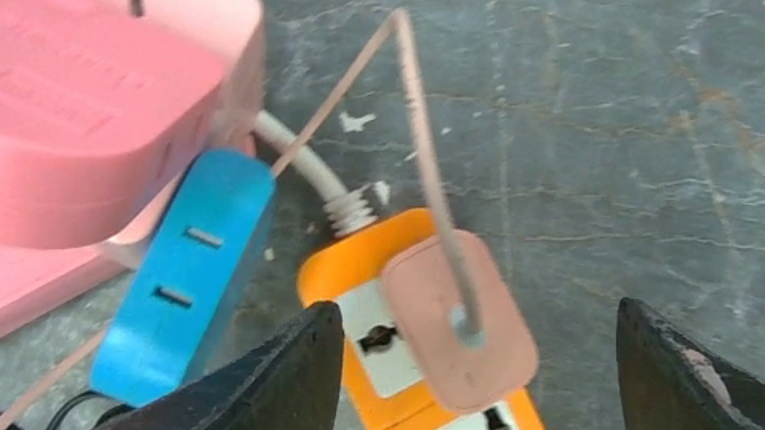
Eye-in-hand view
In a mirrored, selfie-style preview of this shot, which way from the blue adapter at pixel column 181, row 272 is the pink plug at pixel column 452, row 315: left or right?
left

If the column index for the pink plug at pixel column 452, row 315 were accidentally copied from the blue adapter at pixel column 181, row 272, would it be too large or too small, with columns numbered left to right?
too small

